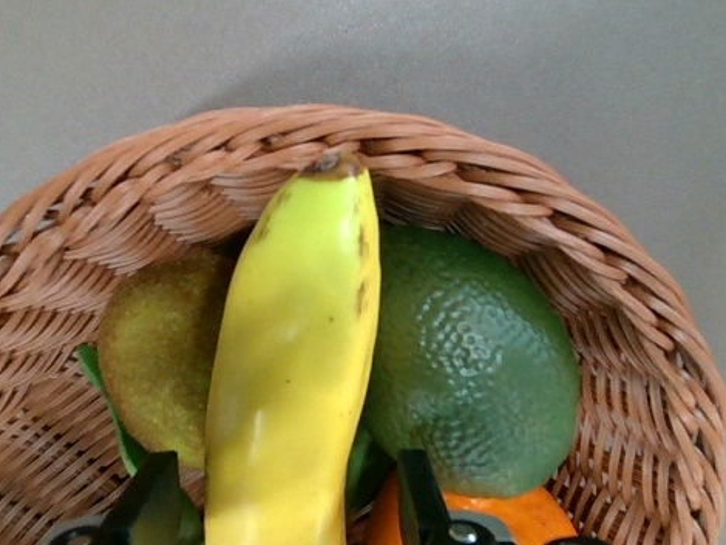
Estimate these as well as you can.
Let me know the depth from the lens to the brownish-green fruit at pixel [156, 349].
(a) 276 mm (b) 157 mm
(b)
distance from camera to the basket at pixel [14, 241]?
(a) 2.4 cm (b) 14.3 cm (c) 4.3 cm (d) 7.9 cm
(b)
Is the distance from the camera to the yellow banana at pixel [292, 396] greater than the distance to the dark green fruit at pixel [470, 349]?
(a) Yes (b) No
(b)
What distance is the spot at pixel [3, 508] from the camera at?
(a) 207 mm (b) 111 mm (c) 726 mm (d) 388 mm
(a)
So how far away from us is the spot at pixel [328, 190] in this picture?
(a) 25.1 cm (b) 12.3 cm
(b)
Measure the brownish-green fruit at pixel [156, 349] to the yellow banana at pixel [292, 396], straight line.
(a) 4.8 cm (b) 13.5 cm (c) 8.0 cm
(a)
